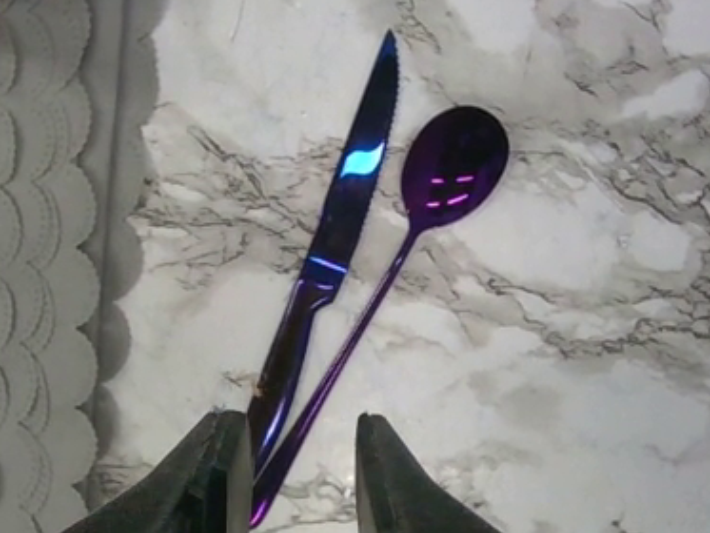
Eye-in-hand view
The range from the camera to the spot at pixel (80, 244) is 0.345m.
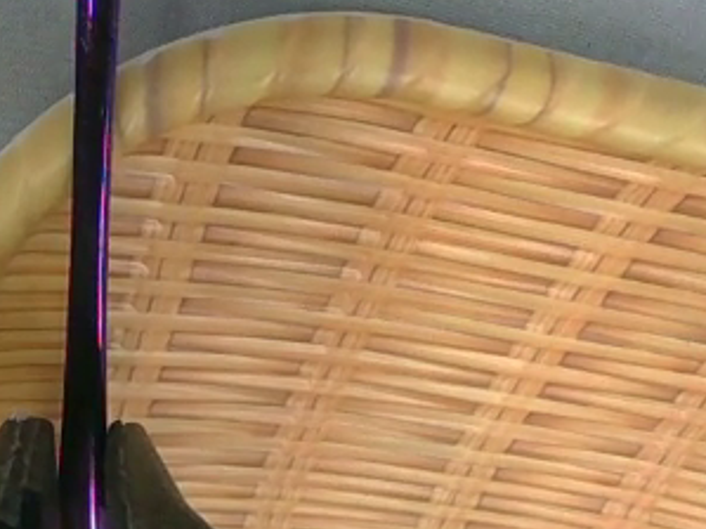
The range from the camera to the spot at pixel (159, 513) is 0.101m.
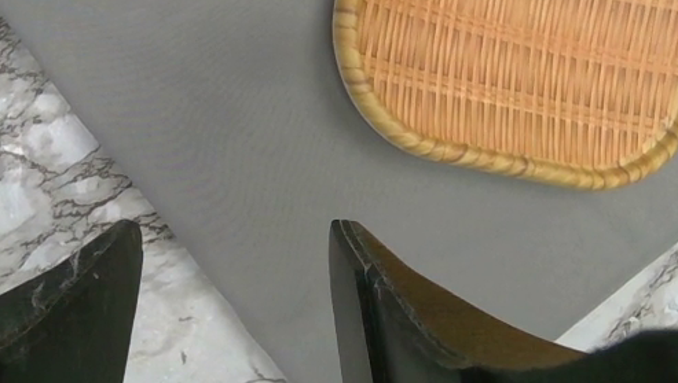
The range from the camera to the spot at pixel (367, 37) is 0.261m.
